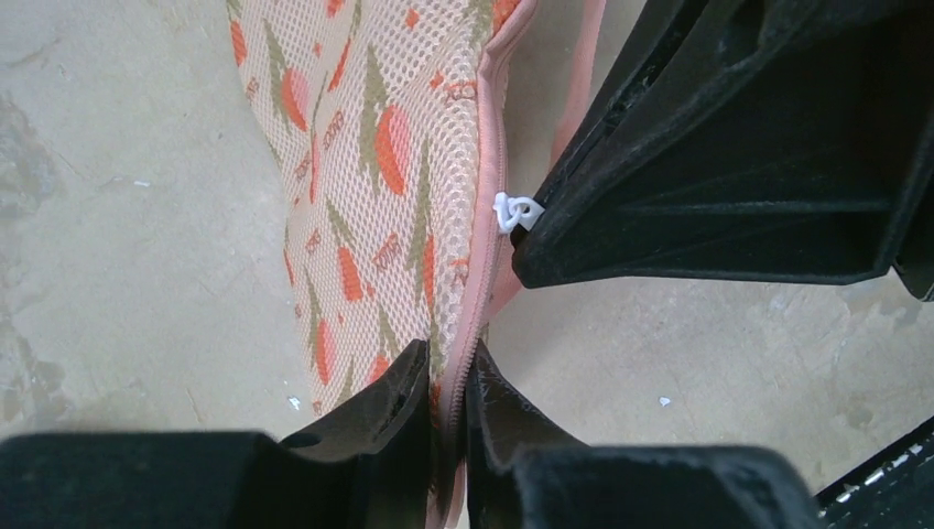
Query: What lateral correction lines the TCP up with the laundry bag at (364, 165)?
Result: Left: 3.1cm
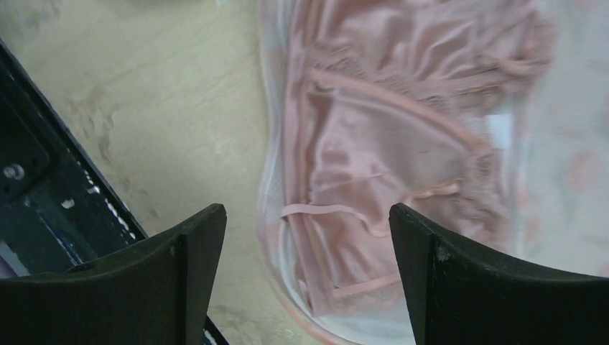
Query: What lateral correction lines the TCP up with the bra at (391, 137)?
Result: Right: 5.2cm
